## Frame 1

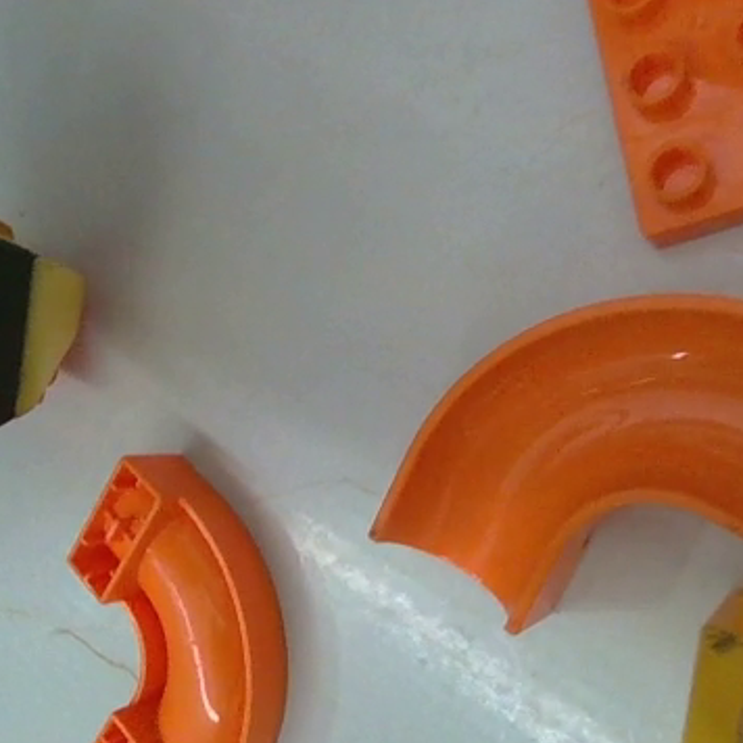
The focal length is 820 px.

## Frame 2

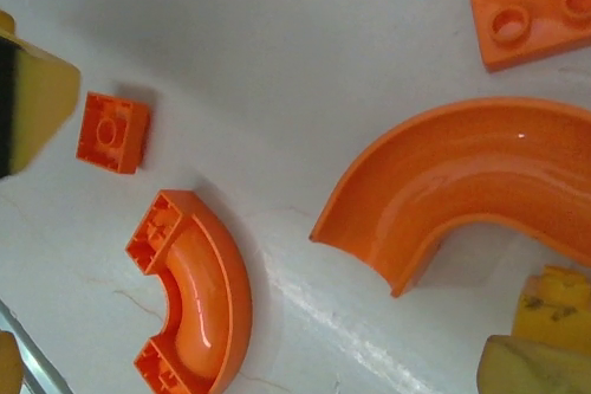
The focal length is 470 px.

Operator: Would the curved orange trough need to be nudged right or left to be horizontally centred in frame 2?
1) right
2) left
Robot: 1) right
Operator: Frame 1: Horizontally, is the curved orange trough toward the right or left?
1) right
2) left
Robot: 1) right
